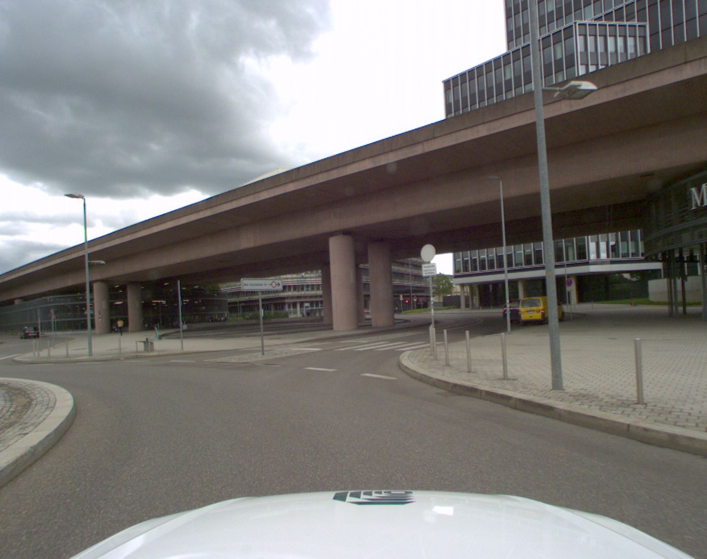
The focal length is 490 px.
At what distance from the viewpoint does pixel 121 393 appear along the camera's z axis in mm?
11251

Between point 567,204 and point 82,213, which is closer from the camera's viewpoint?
point 82,213

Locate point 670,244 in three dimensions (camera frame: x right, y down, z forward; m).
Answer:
(17.07, -1.87, 25.86)

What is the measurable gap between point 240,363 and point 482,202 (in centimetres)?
1870

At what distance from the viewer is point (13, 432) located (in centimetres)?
664

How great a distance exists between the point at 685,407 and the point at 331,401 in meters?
5.42

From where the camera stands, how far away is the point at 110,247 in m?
58.0

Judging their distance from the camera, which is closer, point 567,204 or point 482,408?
point 482,408

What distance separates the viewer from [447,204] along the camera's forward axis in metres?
31.8

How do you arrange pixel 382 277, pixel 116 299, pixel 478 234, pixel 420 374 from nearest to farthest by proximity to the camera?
pixel 420 374, pixel 382 277, pixel 478 234, pixel 116 299

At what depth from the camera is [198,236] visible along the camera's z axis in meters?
51.3

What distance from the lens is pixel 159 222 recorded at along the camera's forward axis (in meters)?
48.6

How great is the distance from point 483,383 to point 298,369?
7347 mm

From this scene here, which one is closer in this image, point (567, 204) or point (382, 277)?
point (567, 204)

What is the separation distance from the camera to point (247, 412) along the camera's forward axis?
8035 mm

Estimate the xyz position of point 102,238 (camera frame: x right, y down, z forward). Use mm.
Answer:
(-29436, -4638, 58200)

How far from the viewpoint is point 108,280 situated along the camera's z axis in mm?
71688

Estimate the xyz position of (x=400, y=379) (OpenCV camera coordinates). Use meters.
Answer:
(1.11, 2.34, 11.29)

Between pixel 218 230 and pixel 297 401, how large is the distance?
138 feet

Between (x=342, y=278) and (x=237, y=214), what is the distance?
38.5ft

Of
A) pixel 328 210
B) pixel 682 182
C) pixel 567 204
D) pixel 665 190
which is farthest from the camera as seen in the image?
pixel 328 210

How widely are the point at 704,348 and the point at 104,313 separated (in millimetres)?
74373

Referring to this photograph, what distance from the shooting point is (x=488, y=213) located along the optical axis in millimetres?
33460
